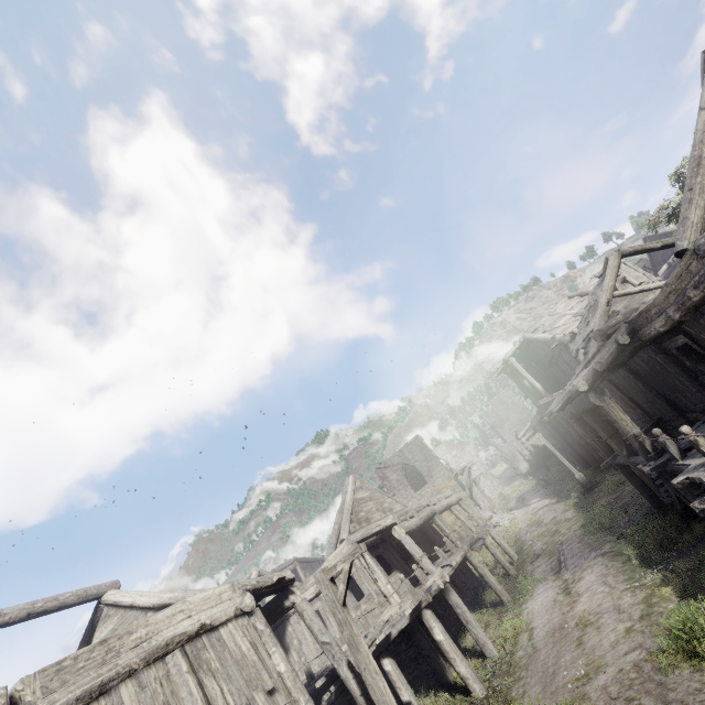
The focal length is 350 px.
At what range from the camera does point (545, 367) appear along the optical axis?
29594 mm

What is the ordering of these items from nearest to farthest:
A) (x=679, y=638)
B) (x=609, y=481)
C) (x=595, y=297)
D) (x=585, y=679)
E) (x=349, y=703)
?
1. (x=679, y=638)
2. (x=585, y=679)
3. (x=349, y=703)
4. (x=595, y=297)
5. (x=609, y=481)

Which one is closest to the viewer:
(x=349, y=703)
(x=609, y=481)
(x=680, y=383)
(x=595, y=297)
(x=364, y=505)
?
(x=680, y=383)

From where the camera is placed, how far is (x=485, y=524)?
2086cm

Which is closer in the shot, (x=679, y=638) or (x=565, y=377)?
(x=679, y=638)

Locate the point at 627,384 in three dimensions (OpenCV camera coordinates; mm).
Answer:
(10483, 1239, 13445)

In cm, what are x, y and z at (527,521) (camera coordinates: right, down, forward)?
(1386, 1342, 2798)

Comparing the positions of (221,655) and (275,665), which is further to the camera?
(275,665)

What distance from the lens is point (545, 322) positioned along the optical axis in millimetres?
27594

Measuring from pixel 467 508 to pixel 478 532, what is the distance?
4634 millimetres

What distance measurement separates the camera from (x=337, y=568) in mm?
8508

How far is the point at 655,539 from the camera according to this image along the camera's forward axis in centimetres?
1039

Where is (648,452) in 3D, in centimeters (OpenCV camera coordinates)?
(815, 275, 972)

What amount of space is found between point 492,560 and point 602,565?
1740 cm

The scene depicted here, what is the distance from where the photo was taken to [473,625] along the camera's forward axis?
1246 centimetres

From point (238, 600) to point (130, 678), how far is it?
2.86 metres

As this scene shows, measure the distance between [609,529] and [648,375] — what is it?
7672mm

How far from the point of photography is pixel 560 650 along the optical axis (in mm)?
8977

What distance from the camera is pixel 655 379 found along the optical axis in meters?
11.4

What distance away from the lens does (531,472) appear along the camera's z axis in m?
49.2

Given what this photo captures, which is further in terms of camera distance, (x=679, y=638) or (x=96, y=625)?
(x=96, y=625)

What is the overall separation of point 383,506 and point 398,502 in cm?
197

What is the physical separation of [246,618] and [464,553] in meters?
11.1
